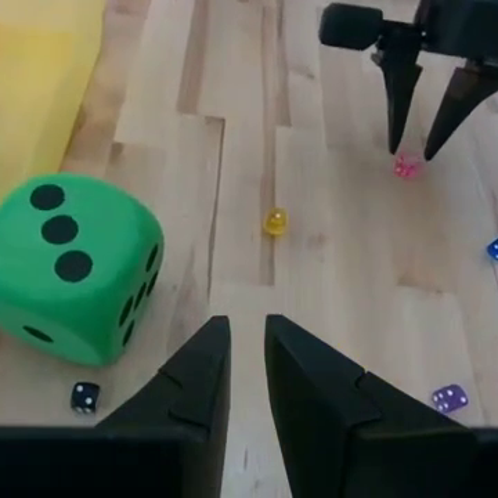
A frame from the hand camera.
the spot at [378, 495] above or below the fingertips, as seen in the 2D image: Below
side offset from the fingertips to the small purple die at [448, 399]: Right 13.5 centimeters
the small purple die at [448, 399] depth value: 26.9 centimeters
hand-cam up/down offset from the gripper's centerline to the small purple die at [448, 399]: Down 11.9 centimeters
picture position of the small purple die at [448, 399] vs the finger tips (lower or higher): Lower
